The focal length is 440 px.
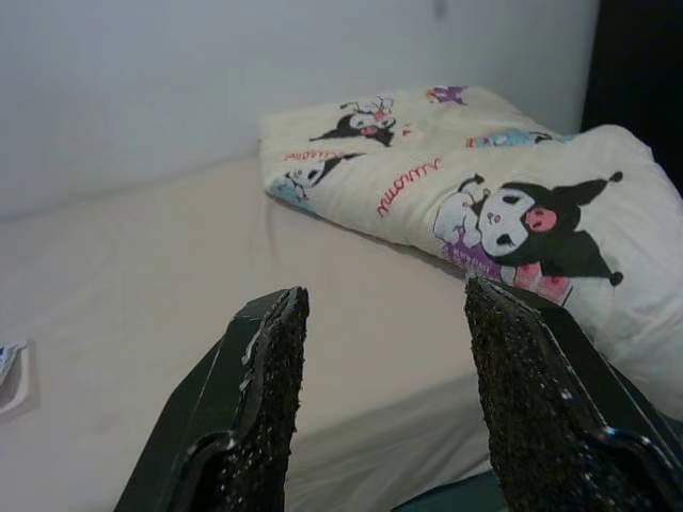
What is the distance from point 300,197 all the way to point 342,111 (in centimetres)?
40.2

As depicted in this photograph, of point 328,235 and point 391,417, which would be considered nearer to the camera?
point 391,417

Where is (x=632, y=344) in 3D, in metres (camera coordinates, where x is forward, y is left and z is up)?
(0.486, -0.320, -0.097)

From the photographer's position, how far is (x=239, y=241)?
85.2 cm

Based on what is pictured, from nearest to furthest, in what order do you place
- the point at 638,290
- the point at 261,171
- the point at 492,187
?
1. the point at 638,290
2. the point at 492,187
3. the point at 261,171

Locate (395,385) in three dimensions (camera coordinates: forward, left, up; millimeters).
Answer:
(542, -63, -160)

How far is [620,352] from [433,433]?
0.786ft

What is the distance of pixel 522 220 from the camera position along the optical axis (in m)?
0.574

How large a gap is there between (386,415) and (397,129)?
70.8 centimetres

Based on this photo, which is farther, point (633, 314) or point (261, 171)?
point (261, 171)

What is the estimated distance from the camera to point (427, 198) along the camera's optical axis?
0.665 m

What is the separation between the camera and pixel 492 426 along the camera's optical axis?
0.295ft

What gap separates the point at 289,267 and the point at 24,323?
0.487 meters

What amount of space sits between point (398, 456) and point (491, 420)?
523 millimetres

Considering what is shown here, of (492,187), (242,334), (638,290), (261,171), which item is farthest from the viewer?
(261,171)

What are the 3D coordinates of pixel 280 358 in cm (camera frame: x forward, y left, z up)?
(8.1, 1.2, -1.9)

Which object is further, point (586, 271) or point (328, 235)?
point (328, 235)

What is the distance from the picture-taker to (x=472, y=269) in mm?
615

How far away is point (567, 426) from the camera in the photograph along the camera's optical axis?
62 mm

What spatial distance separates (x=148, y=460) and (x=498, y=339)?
0.213 feet

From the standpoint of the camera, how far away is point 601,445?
0.189ft

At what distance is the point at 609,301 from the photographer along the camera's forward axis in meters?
0.495

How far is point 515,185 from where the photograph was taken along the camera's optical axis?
62.8 cm
